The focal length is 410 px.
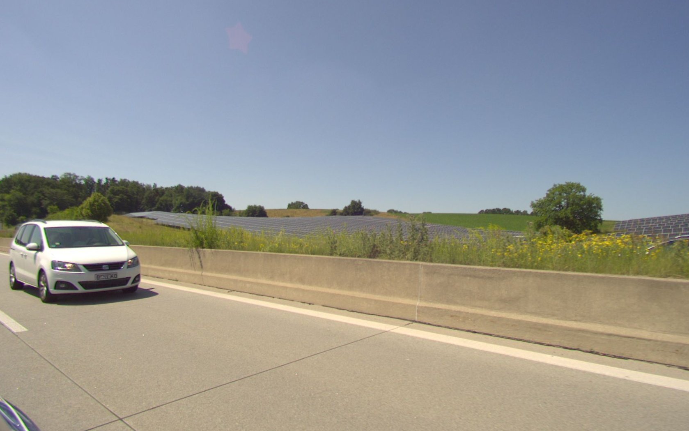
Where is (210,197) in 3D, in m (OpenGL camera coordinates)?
(-4.01, 0.54, -12.35)

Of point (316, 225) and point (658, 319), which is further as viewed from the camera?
point (316, 225)

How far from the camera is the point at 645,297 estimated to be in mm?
4563

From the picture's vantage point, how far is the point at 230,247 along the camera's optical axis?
1055 cm

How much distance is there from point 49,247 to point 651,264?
14.4 meters

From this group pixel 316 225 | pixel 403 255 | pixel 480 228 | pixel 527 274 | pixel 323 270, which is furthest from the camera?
pixel 316 225

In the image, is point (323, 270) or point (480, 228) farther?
point (480, 228)

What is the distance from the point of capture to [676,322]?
4344 mm

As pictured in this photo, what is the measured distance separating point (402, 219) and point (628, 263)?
191 inches

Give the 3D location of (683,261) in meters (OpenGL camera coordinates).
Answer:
(4.06, -0.54, -4.87)

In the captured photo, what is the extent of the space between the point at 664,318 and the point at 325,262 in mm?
5223

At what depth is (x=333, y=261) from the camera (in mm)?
7786

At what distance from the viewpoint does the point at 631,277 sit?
4659 mm

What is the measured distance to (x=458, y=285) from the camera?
237 inches

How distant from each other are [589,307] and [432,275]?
84.5 inches

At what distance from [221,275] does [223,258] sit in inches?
15.9

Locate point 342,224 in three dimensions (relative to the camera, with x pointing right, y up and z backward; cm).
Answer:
(-6, -27, -1219)

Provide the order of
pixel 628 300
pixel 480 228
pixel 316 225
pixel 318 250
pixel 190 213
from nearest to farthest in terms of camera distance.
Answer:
pixel 628 300
pixel 480 228
pixel 318 250
pixel 190 213
pixel 316 225

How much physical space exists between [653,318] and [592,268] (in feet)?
3.38

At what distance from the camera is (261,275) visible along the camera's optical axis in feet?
30.1

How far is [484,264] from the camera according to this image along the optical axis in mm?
6307

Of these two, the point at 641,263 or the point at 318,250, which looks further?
the point at 318,250

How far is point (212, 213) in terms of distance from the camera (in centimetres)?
1194
